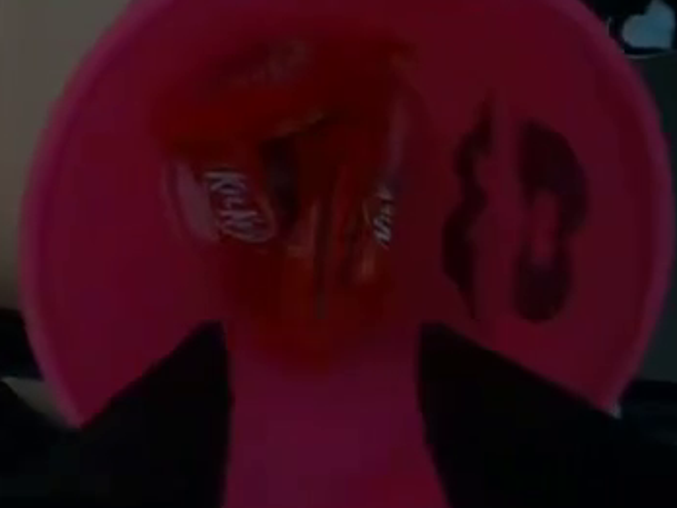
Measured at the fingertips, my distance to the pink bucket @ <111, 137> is 8 centimetres.
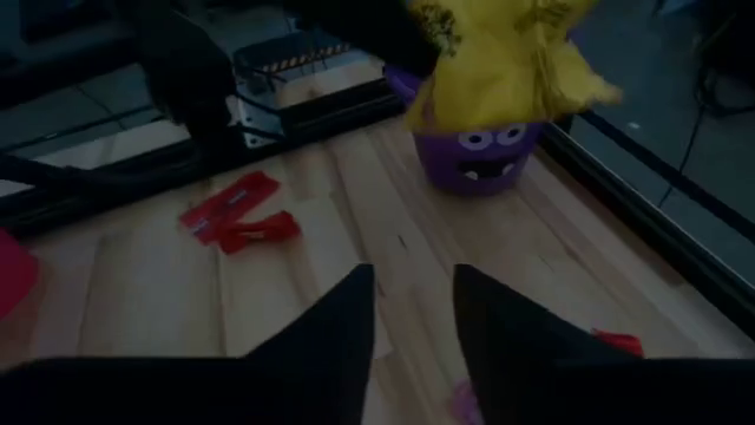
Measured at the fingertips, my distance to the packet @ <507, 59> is 8 centimetres.
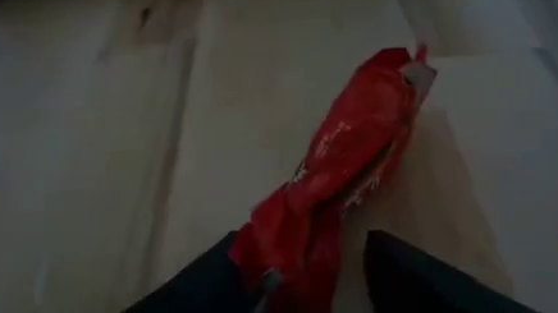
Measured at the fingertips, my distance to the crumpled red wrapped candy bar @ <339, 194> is 2 centimetres.
